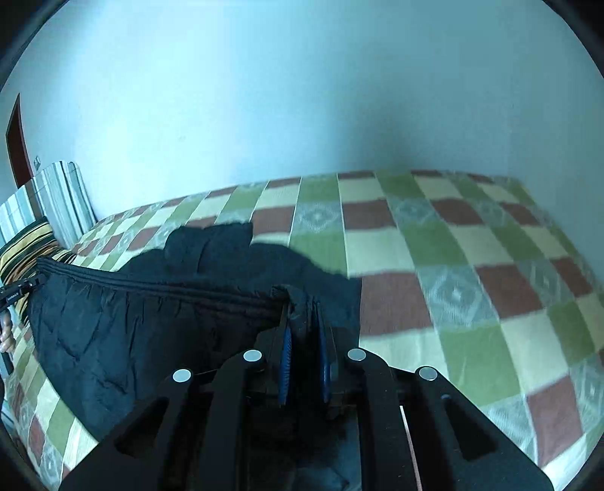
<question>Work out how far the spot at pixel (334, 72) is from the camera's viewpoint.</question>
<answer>About 47cm</answer>
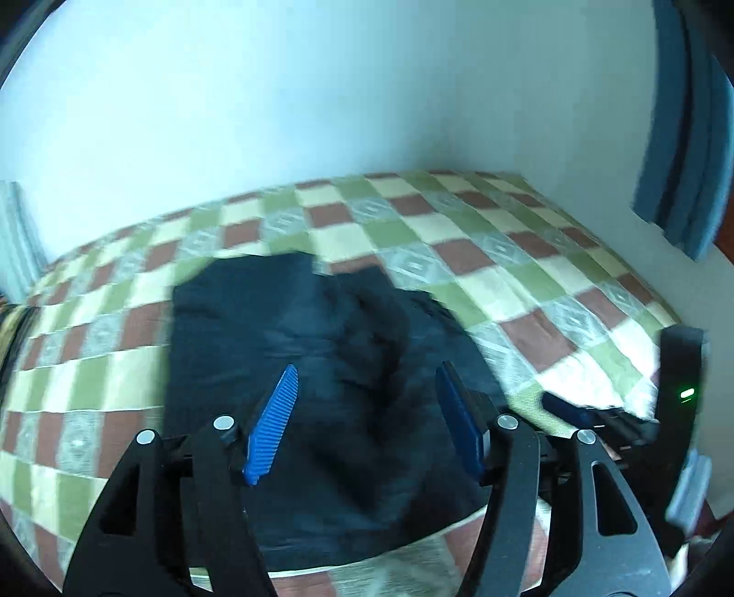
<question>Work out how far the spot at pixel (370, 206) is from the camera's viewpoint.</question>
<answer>About 63cm</answer>
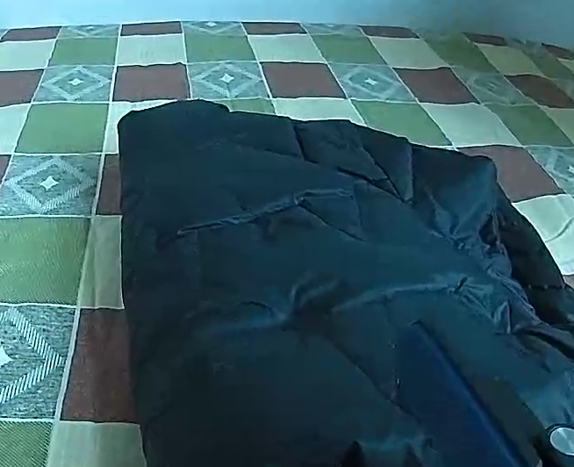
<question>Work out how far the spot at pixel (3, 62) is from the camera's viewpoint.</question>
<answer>About 68cm</answer>
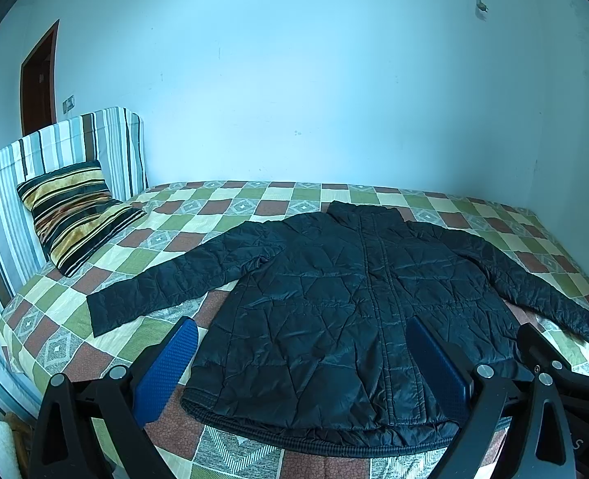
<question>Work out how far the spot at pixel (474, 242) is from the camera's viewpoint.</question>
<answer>About 51cm</answer>
